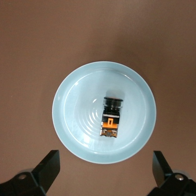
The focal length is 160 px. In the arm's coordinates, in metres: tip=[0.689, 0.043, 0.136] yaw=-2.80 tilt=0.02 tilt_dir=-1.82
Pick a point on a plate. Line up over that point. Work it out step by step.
Plate: pixel (72, 122)
Where the gripper would land: (109, 132)
Error right in the picture ≈ -0.070 m
Error up in the picture ≈ 0.011 m
Picture right, in the arm's axes = (cos(yaw), sin(yaw)) = (cos(-2.80), sin(-2.80)) = (-0.942, -0.335)
Picture up, in the arm's axes = (-sin(yaw), cos(yaw)) = (0.335, -0.942)
Move = error right × picture right + error up × picture up = -0.070 × (-0.942, -0.335) + 0.011 × (0.335, -0.942) = (0.070, 0.013) m
Goal = tip + move = (0.689, 0.043) + (0.070, 0.013) = (0.759, 0.056) m
Length of the move = √(0.070² + 0.013²) = 0.071 m
Lined up already (within 0.02 m)? 0.071 ≥ 0.02, so no
